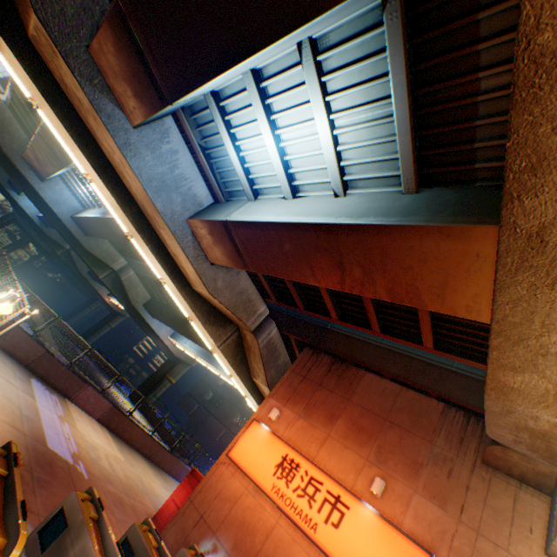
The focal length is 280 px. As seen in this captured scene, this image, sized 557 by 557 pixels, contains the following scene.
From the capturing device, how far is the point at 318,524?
805 centimetres

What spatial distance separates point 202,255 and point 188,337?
1740cm

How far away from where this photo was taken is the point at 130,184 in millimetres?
9883

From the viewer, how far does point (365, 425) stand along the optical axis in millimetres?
9945

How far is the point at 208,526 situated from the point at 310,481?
3679 millimetres

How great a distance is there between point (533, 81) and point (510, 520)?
9694mm

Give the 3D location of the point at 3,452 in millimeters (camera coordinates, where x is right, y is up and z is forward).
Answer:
(-3871, -2447, 3926)

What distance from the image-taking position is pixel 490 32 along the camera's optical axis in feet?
13.5

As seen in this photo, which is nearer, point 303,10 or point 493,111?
point 303,10

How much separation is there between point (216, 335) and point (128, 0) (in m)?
12.1

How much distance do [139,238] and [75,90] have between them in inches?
196

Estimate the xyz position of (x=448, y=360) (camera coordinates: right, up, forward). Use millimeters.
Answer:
(6596, -3188, 10797)

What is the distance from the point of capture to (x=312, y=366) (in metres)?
12.7

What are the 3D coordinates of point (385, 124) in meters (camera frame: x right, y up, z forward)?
(2.23, 3.19, 5.79)

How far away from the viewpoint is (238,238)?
920cm

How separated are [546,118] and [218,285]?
11.0m

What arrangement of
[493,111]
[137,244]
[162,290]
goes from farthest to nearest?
[162,290] > [137,244] > [493,111]

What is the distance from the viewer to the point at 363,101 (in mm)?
5777

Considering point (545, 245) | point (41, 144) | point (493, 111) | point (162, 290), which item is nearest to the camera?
point (545, 245)

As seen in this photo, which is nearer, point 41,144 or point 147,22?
point 147,22

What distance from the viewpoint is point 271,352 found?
15359 mm

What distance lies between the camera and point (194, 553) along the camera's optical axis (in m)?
6.77

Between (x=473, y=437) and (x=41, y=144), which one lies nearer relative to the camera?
(x=473, y=437)
